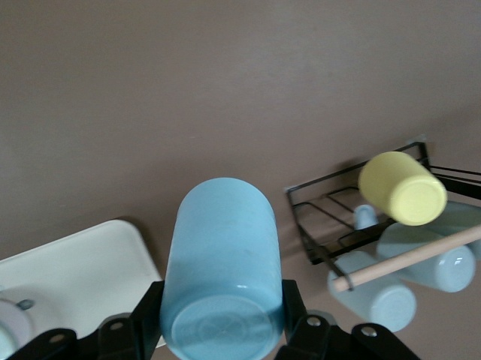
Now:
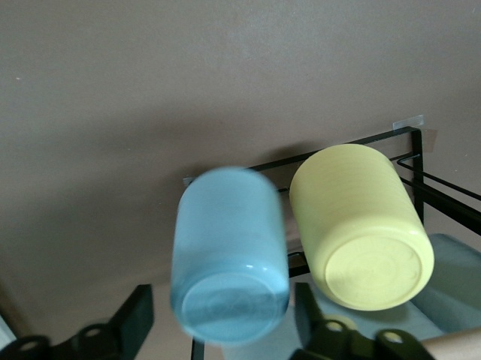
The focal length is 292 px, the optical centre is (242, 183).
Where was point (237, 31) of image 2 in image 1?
[311, 98]
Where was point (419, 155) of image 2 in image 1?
[426, 158]
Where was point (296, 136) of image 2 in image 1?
[349, 154]
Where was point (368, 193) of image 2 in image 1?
[408, 169]
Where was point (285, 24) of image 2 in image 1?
[337, 92]
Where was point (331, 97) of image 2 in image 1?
[367, 129]
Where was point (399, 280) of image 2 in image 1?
[431, 205]
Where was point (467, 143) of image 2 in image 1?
[455, 148]
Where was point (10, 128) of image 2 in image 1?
[183, 166]
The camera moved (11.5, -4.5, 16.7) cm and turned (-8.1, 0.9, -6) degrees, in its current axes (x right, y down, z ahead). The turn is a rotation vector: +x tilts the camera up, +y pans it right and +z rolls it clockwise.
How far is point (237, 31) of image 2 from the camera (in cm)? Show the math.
In image 1: (311, 98)
Lens distortion: small
Without the rotation = (311, 98) rotated by (8.1, -0.9, 6) degrees = (321, 60)
Disparity in x = 321 - 237 = 84 px
Pixels from centre = 321 - 242 = 79 px
Depth = (focal length · move right - pixels from centre · move ahead) / disparity = (292 · 11.5 - 79 · 16.7) / 84 = (3358 - 1319.3) / 84 = 2038.7 / 84 = 24.3 cm
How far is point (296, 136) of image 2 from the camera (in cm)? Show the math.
In image 1: (349, 154)
Lens distortion: small
Without the rotation = (349, 154) rotated by (8.1, -0.9, 6) degrees = (351, 123)
Disparity in x = 351 - 296 = 55 px
Pixels from centre = 351 - 242 = 109 px
Depth = (focal length · move right - pixels from centre · move ahead) / disparity = (292 · 11.5 - 109 · 16.7) / 55 = (3358 - 1820.3) / 55 = 1537.7 / 55 = 28.0 cm
